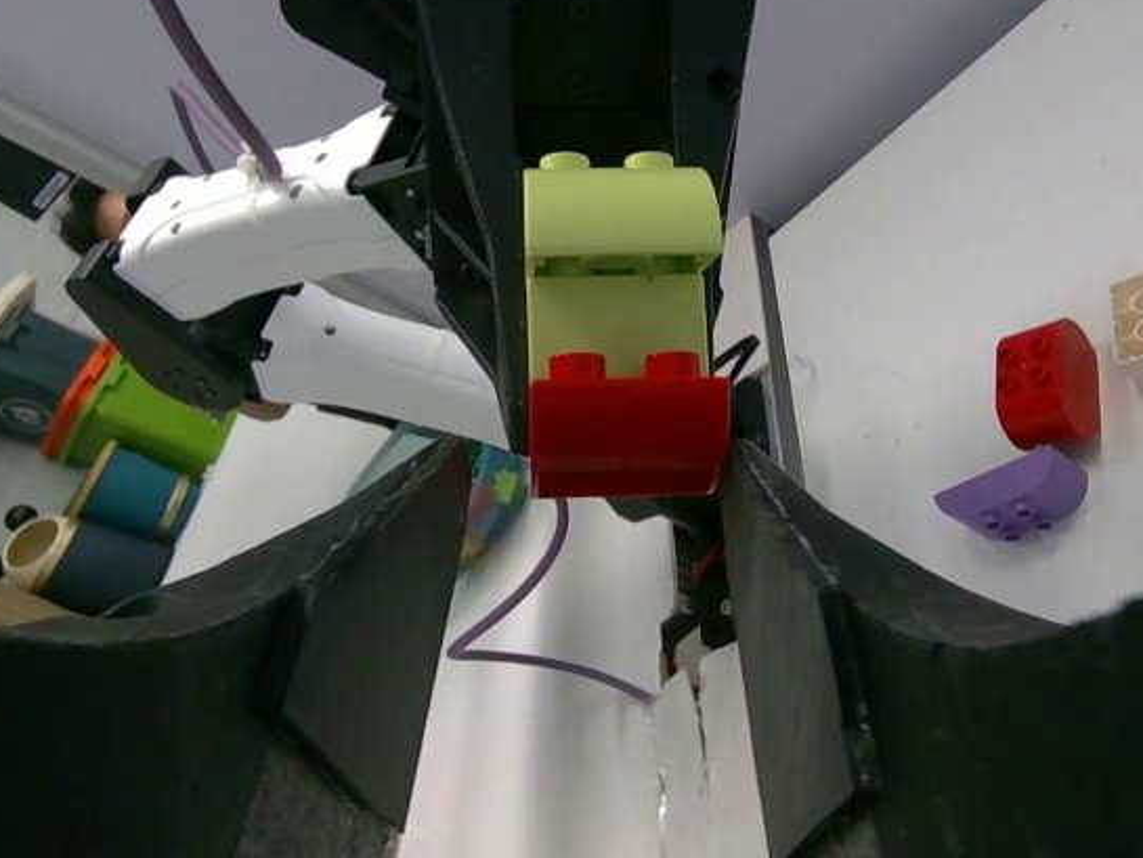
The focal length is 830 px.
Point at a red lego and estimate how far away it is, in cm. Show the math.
Location: (1047, 363)
Edge pixels: (1039, 328), (1053, 443)
Size in pixels = √((1053 − 1039)² + (443 − 328)²) = 116 px
True size ≈ 5.5 cm
Depth = focal length × true size ÷ size in pixels = 830 × 5.5 ÷ 116 = 39.4 cm
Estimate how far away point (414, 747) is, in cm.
11.4
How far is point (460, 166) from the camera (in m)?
0.181
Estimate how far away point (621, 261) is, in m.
0.135
